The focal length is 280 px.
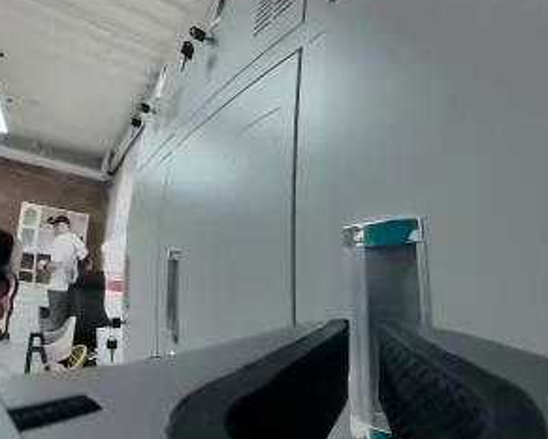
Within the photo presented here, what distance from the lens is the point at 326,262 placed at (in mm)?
156

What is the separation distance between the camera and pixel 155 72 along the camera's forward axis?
2.594 m

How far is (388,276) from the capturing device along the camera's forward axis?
123mm

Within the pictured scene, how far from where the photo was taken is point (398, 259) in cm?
12.0

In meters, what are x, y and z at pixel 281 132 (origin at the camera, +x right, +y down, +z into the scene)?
(0.004, -0.064, 0.207)

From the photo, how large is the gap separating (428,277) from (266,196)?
0.433 ft

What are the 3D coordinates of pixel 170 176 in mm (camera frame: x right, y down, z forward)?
(-154, -61, 424)

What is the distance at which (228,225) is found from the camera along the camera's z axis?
0.831 feet

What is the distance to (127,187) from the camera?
4076mm

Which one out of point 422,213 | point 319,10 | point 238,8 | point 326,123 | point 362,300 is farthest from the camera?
point 238,8

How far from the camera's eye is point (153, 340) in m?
0.412

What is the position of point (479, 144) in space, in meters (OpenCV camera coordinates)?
(0.082, -0.030, 0.092)

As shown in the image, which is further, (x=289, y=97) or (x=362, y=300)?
(x=289, y=97)

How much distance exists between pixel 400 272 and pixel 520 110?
0.088m

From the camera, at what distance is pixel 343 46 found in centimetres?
16.5

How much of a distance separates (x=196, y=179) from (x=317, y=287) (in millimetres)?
222

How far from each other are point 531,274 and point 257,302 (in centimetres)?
17.2

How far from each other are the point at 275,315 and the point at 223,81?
27.1cm

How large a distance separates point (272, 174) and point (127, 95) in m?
3.511

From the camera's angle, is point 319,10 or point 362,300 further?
point 319,10

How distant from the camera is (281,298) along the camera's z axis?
0.607 feet

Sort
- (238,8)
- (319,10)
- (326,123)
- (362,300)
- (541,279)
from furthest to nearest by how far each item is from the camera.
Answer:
1. (238,8)
2. (319,10)
3. (326,123)
4. (362,300)
5. (541,279)

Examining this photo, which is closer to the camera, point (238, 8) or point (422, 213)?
point (422, 213)
